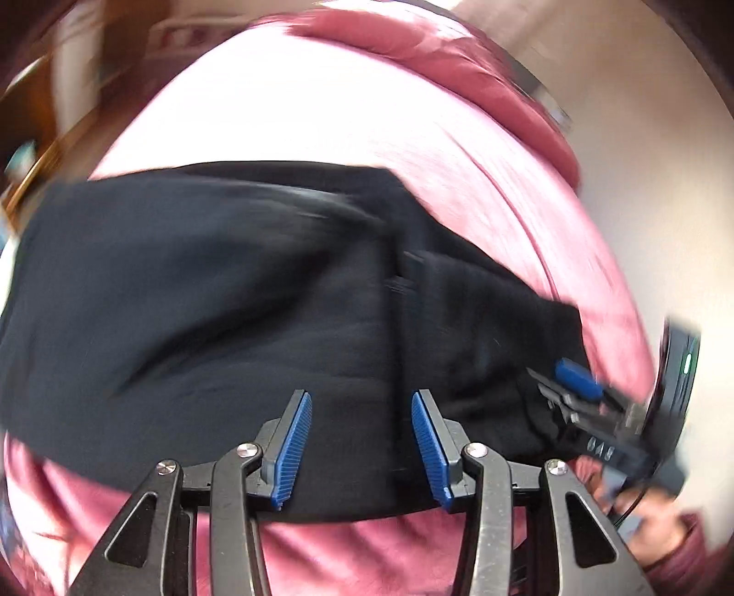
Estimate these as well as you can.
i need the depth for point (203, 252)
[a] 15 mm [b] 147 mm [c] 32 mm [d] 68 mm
b
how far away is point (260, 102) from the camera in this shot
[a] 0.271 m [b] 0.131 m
a
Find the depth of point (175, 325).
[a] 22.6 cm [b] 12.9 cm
b
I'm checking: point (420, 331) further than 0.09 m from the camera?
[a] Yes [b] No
a
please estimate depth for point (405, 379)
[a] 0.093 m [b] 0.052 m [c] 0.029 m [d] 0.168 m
d
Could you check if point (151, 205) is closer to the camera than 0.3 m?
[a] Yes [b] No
a
